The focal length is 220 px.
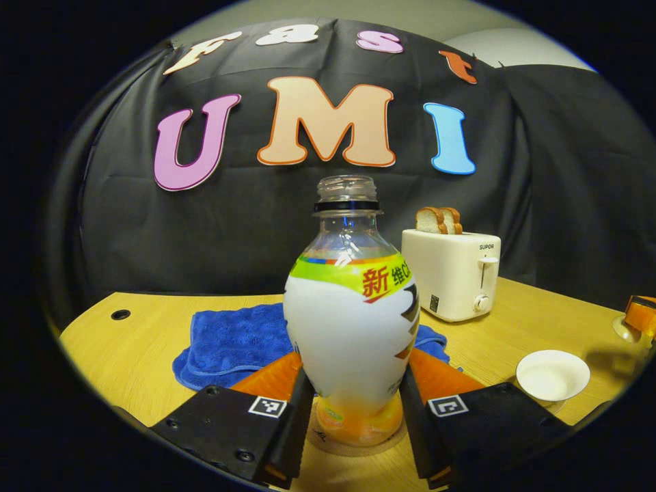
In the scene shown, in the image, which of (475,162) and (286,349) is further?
(475,162)

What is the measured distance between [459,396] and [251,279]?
0.617 metres

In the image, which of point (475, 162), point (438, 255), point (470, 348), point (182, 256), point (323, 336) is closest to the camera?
point (323, 336)

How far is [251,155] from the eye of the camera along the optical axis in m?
0.541

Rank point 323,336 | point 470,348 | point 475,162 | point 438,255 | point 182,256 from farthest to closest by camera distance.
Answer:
point 475,162 > point 182,256 > point 438,255 > point 470,348 > point 323,336

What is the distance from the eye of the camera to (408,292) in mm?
83

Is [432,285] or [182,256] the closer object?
[432,285]

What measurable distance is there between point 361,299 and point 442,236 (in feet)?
1.169

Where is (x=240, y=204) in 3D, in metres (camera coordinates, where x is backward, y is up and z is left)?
(-0.563, 0.128, 0.243)

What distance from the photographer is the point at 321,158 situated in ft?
1.882

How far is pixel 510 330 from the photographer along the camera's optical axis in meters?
0.258

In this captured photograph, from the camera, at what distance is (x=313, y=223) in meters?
0.608

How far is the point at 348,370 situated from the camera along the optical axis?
82 millimetres

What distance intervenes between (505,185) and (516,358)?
0.822 m

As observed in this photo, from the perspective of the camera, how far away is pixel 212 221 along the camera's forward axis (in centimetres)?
55.6

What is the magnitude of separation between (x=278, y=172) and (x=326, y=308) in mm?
565

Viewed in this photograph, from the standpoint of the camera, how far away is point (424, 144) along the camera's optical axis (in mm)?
618

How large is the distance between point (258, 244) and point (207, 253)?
16.1cm

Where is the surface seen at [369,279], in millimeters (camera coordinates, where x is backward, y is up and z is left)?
(-79, -14, -15)

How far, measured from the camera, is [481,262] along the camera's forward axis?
1.041 ft

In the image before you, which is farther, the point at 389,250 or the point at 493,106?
the point at 493,106

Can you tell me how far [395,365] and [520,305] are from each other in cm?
49.4

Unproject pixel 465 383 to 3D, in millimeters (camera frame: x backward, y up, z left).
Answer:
(-68, -75, -61)
